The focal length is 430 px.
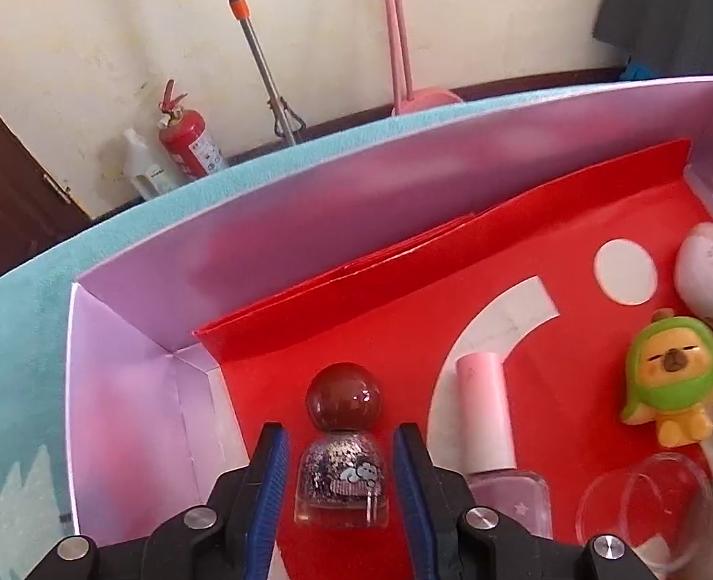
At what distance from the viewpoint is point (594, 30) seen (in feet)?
3.622

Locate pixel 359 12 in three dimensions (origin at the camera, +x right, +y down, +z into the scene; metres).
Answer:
(0.016, -0.715, 0.936)

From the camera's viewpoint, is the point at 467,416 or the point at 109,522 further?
the point at 467,416

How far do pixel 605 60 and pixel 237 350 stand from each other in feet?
5.554

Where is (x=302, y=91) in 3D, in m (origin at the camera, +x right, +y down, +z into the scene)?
(-0.144, -0.556, 1.103)

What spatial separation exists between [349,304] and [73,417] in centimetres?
10.5

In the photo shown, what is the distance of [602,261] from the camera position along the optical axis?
16.7 cm

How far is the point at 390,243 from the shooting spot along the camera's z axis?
159mm

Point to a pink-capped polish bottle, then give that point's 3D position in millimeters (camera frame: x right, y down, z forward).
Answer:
[487,433], at (43, 46, 128)

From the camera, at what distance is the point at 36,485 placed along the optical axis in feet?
0.507

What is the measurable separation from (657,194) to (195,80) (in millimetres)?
1094

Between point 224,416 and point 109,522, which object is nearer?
point 109,522

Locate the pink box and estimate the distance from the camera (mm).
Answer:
(134, 384), 139 mm

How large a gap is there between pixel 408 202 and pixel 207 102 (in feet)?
3.582

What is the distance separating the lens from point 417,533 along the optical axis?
0.245ft

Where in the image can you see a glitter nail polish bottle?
(342,482)

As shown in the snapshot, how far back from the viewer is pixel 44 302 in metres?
0.211

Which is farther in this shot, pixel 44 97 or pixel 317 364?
pixel 44 97

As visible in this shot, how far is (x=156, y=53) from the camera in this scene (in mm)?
861

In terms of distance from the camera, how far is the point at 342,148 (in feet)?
0.741
